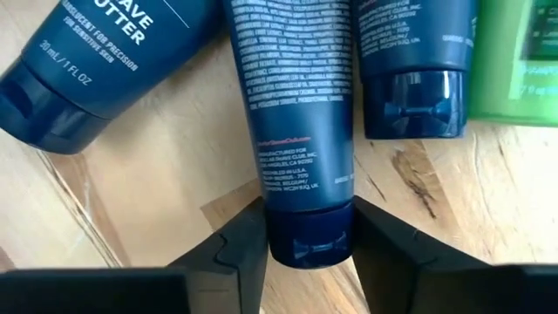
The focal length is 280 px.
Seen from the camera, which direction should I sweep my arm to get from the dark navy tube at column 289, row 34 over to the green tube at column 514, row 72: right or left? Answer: right
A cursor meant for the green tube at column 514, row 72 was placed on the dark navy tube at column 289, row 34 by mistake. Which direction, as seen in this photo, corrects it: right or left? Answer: right
